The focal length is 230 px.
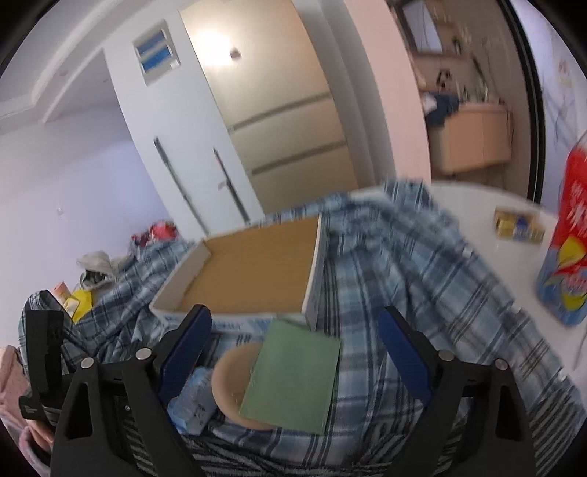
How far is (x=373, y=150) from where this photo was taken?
54.68 inches

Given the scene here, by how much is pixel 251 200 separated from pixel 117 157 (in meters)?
2.476

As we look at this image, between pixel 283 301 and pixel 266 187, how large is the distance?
931 mm

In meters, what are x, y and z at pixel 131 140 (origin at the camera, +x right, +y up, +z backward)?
(-2.473, 1.606, -2.541)

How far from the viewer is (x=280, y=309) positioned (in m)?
0.267

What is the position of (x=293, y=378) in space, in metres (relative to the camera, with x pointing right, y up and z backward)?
(0.001, -0.110, -0.163)

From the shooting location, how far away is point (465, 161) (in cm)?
105.0

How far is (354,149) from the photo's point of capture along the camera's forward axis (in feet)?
4.882

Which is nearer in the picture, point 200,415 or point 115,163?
point 200,415

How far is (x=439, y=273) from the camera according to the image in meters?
0.191

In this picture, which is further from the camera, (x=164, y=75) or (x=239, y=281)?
(x=164, y=75)

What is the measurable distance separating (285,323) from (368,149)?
1.600 meters

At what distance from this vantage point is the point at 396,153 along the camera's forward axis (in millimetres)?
1074

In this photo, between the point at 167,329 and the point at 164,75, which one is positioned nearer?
the point at 167,329

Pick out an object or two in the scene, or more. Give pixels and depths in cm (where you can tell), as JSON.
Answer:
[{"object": "small gold pack", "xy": [517, 224]}, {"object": "white table", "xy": [477, 198], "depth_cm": 30.6}, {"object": "beige disc", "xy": [231, 378], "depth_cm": 15.7}, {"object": "green booklet", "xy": [294, 378], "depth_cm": 16.3}, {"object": "blue tissue pack", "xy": [194, 400], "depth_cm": 15.4}, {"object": "red drink bottle", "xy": [569, 239]}]

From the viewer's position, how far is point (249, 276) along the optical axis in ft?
1.120

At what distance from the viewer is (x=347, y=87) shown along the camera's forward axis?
1.244 meters

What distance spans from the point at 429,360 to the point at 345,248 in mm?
262
